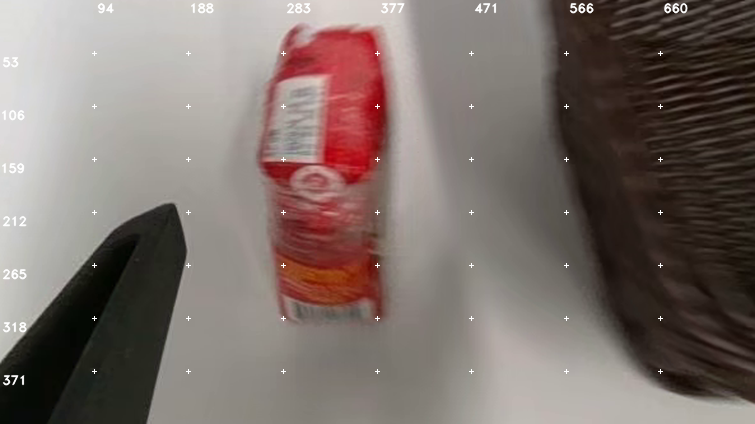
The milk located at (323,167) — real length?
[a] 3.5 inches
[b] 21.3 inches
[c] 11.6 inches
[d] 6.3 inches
a
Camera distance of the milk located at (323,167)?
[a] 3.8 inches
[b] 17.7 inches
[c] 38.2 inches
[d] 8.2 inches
d
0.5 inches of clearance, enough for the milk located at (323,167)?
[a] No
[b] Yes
a
